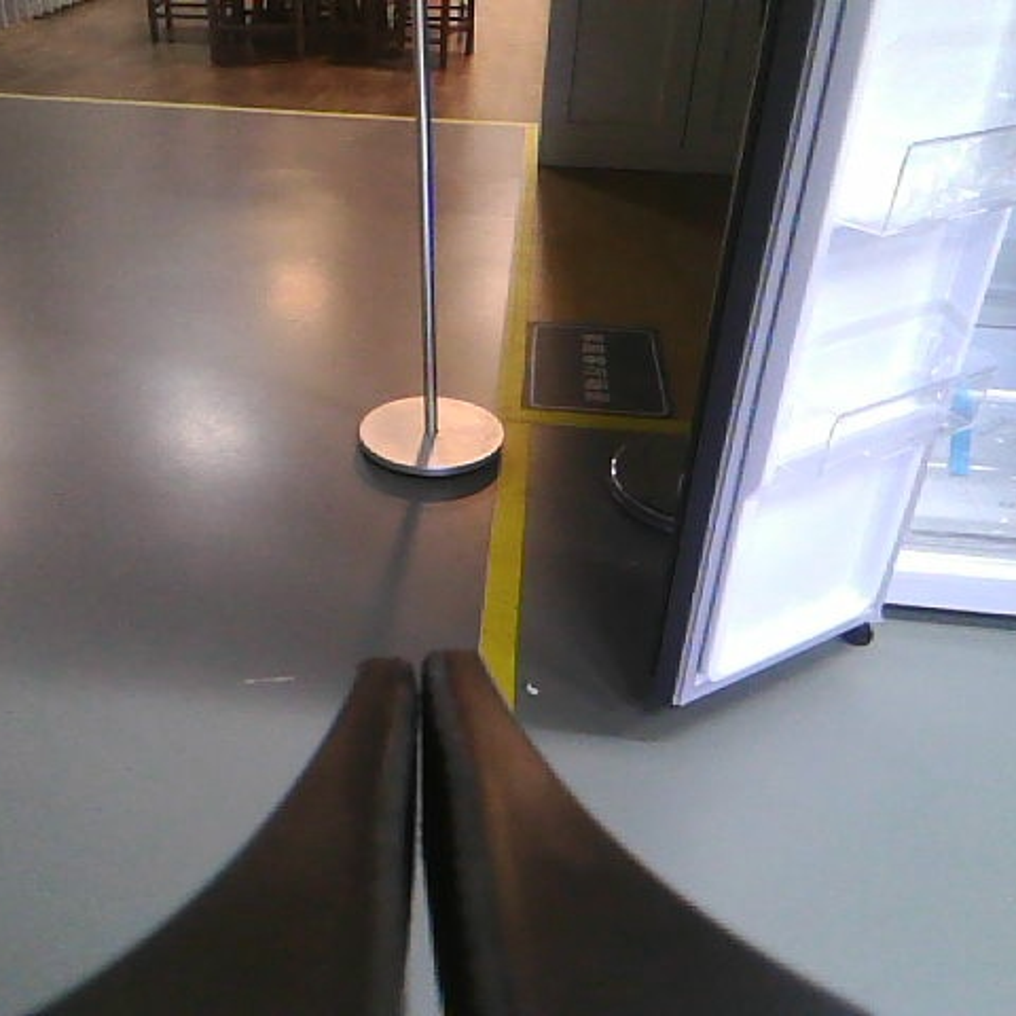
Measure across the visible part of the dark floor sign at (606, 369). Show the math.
Physical span ≈ 28.7 cm
Opposite edges: (527, 364), (662, 373)
Span in pixels = √((662 - 527)² + (373 - 364)²) = 135 px
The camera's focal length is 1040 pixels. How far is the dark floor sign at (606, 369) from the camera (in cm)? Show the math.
Depth = focal length · physical span / span in pixels = 1040 · 28.7 / 135 = 221.1 cm
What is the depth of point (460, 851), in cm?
8.1
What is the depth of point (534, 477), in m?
1.87
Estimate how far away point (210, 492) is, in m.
1.82
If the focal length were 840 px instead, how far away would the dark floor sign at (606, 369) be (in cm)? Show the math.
Depth = focal length · physical span / span in pixels = 840 · 28.7 / 135 = 178.6 cm
